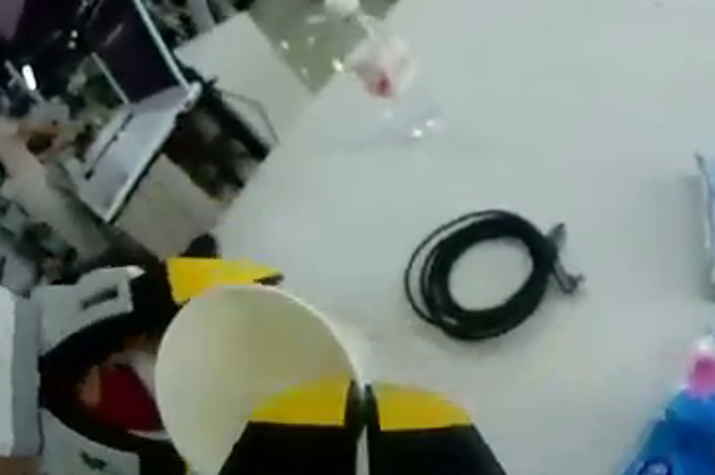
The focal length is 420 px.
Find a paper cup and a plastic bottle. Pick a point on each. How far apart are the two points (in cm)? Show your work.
Paper cup: pixel (240, 345), depth: about 13.4 cm
Plastic bottle: pixel (381, 62), depth: about 39.4 cm
Difference in the image plane: about 19.3 cm
Depth difference = 39.4 - 13.4 = 26.0 cm
Total distance = sqrt(difference in the image plane^2 + depth difference^2) = sqrt(19.3^2 + 26.0^2) = 32.4 cm
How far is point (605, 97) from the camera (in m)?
0.337
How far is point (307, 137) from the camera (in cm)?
61.0
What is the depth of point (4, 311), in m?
0.131
